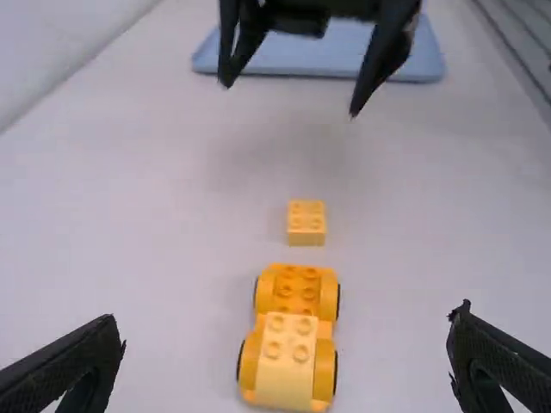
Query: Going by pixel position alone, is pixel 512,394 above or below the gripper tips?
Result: Below.
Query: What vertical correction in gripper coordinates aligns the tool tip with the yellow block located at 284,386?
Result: Down by 9.9 cm.
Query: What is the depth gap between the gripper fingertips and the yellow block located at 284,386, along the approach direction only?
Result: Approx. 5.5 cm.
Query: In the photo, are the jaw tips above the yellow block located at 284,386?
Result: Yes.
